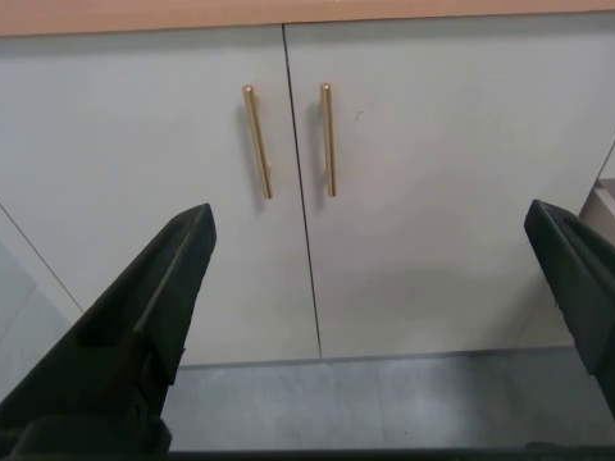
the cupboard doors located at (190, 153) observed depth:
494 millimeters.
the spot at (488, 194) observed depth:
540 millimeters.
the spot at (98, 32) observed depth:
403 millimeters.
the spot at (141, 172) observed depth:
515 millimeters.
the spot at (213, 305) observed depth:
698 millimeters.
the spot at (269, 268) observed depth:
636 millimeters.
